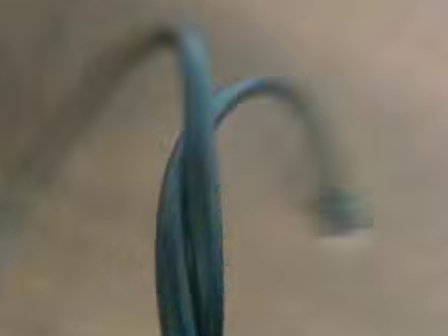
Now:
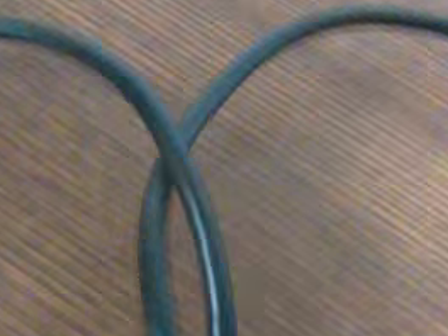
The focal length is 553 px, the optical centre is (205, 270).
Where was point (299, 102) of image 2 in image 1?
out of view
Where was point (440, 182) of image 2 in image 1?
out of view
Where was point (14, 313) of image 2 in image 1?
out of view
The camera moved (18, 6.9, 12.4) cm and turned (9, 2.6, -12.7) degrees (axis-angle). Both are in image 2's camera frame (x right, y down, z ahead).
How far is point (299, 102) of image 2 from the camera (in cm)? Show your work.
Same point in image 1: out of view, so can't triangulate
Estimated depth ≈ 17.7 cm
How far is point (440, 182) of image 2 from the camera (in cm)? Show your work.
Same point in image 1: out of view, so can't triangulate
Estimated depth ≈ 17.5 cm
